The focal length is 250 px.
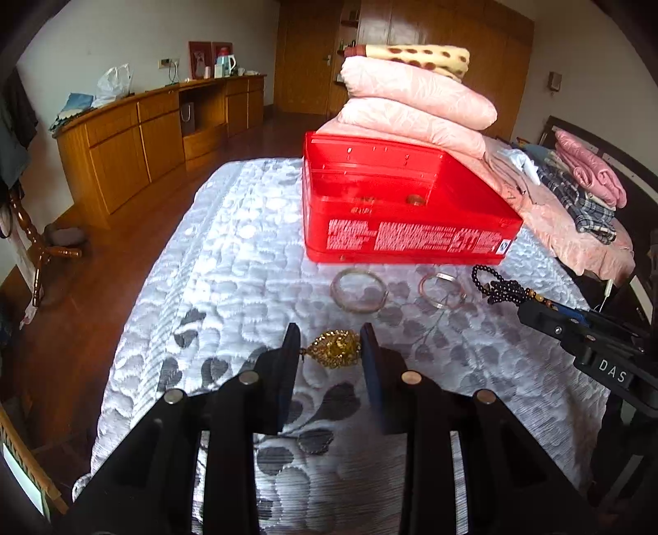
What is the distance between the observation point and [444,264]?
25.9 centimetres

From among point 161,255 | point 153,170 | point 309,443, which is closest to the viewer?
point 309,443

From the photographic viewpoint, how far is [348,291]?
0.713 feet

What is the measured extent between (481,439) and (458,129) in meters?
1.116

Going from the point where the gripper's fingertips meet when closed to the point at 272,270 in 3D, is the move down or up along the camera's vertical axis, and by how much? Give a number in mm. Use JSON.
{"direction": "up", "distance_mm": 34}

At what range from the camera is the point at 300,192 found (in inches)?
13.43

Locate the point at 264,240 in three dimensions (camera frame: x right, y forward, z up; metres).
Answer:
(-0.070, 0.258, 0.031)

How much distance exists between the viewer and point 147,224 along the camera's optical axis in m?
1.094

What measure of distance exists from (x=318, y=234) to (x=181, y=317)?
0.447 feet

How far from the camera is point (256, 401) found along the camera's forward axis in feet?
0.227

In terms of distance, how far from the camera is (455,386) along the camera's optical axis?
157 mm

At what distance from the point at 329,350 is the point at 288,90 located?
4299 millimetres

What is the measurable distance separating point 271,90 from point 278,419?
4.352m

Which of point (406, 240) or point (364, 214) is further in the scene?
point (406, 240)

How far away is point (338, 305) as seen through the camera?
0.205 meters

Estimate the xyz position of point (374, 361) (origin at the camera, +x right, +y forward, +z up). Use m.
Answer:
(0.017, 0.094, -0.036)

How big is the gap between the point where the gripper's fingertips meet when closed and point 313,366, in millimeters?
47

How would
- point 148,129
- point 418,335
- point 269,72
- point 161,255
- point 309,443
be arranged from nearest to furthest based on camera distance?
point 309,443 < point 418,335 < point 161,255 < point 148,129 < point 269,72

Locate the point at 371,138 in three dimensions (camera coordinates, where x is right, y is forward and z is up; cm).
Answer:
(6.7, 37.0, 21.4)

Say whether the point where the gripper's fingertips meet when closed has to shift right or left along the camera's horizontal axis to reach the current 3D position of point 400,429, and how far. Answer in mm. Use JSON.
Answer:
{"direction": "right", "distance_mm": 22}

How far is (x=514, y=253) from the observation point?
0.975ft

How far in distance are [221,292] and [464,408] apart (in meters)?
0.194

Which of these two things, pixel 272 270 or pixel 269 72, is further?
pixel 269 72

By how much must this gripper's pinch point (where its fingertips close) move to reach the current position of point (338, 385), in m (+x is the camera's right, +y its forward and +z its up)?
(0.005, 0.025, -0.041)

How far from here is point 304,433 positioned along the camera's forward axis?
0.129m

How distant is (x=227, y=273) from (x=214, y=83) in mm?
2129
